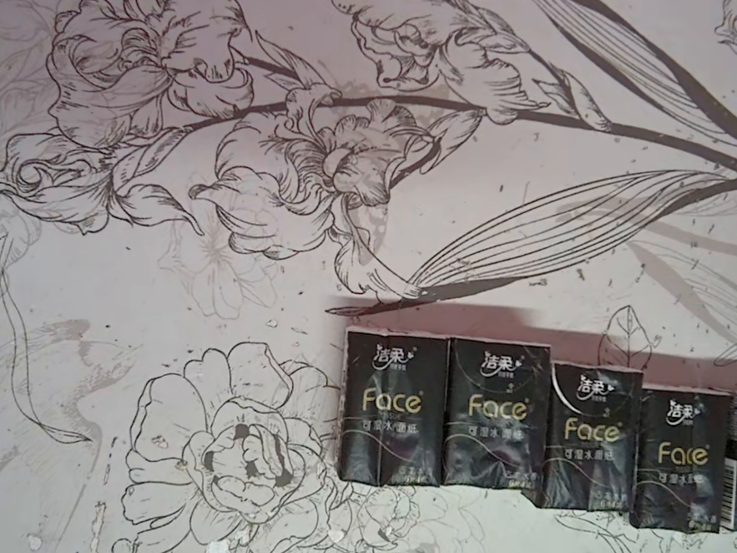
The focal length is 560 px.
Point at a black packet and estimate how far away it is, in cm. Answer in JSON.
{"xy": [393, 415], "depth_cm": 24.3}
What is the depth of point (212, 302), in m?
0.256
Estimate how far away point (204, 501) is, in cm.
25.5
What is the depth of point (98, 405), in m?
0.249
